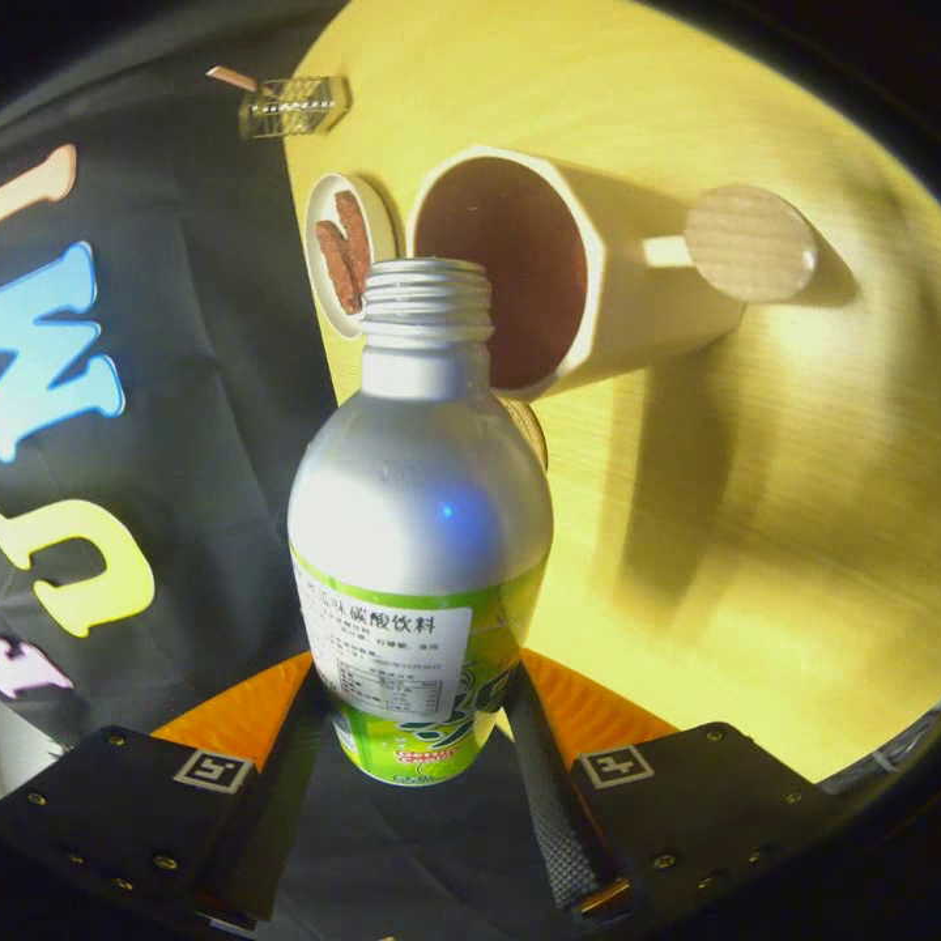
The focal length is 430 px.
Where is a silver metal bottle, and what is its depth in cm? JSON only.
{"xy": [418, 505], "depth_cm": 7.7}
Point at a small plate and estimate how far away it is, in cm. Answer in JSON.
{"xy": [319, 207], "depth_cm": 36.2}
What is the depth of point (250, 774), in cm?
6.7
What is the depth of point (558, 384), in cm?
11.8
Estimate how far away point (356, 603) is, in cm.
8.4
